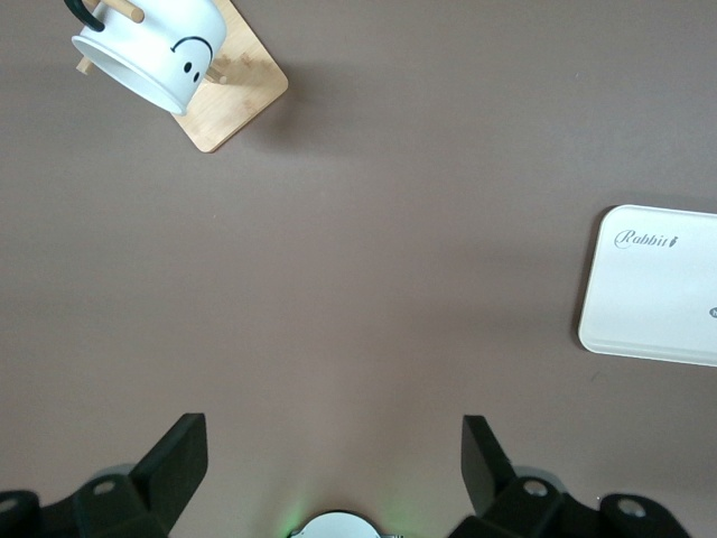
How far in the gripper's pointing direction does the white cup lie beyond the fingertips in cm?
About 19.3 centimetres
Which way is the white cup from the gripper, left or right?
Left
